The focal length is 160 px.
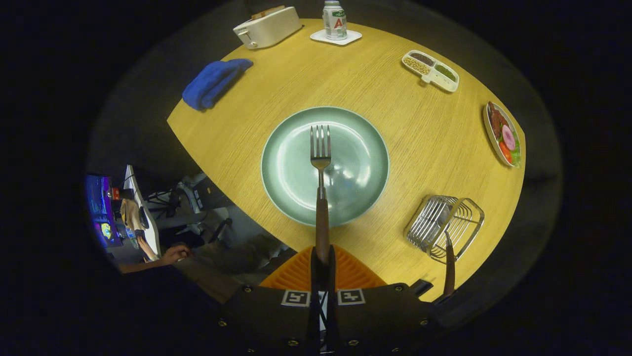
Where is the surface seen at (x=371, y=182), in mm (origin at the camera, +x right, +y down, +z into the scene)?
(83, -3, 251)

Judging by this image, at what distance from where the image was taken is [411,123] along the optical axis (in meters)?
0.25

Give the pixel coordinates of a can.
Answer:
[335,20]

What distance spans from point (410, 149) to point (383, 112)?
0.299 feet

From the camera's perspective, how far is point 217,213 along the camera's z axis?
44.29 inches

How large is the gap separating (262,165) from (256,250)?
500 mm

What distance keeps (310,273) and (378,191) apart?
0.585 ft

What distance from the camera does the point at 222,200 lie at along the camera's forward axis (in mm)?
798

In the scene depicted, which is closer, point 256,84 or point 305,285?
point 305,285

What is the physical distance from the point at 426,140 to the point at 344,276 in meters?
0.29

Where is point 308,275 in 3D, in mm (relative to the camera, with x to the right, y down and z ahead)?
(-8, 69, 92)

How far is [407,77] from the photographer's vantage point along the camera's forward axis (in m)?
0.25

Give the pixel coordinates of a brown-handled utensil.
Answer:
(449,267)

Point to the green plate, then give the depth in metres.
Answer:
(286, 168), 0.273 metres

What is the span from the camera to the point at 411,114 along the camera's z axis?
25.2cm

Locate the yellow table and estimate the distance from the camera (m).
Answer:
(385, 99), 0.259 m

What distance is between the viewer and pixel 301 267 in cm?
10.2

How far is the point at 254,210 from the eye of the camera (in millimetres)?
293

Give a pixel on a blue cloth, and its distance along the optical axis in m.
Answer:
[213,81], 0.235 m

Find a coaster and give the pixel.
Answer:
(353, 37)

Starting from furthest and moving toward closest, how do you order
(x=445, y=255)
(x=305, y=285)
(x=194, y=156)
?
1. (x=194, y=156)
2. (x=445, y=255)
3. (x=305, y=285)

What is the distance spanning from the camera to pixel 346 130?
0.26 metres
